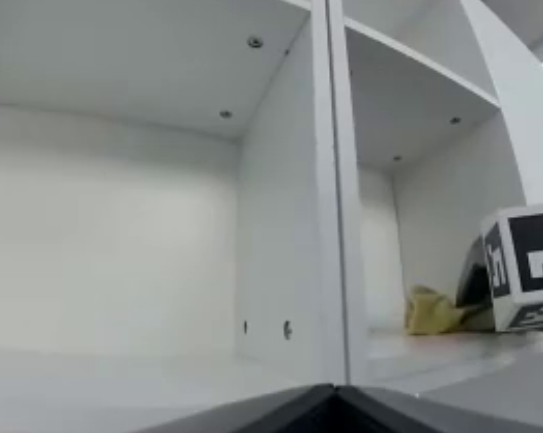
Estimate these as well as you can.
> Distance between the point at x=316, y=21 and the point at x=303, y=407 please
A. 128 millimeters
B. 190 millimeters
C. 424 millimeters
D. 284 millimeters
D
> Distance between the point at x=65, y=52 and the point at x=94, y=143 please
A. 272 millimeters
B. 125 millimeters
B
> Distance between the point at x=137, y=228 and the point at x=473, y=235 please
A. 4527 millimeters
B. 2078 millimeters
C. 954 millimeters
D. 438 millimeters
D
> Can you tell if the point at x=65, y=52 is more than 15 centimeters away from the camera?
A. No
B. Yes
B
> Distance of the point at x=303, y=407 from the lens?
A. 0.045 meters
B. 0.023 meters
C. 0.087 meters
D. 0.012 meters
C
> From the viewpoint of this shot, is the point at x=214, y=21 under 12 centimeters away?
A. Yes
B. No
B
